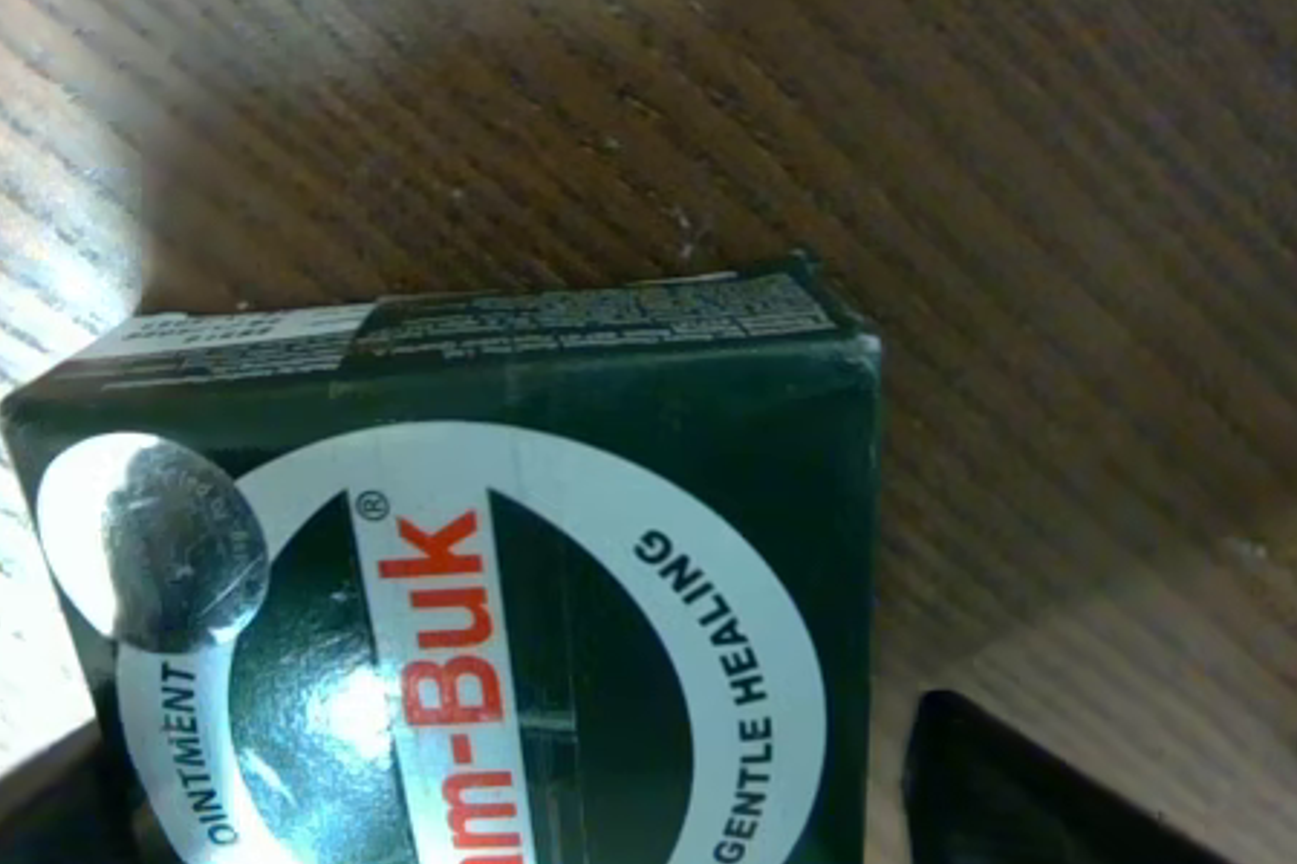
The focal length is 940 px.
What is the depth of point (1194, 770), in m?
0.11
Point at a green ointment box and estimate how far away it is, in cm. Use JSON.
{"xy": [457, 530], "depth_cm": 6.6}
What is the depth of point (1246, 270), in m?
0.08
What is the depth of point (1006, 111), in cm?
7.9
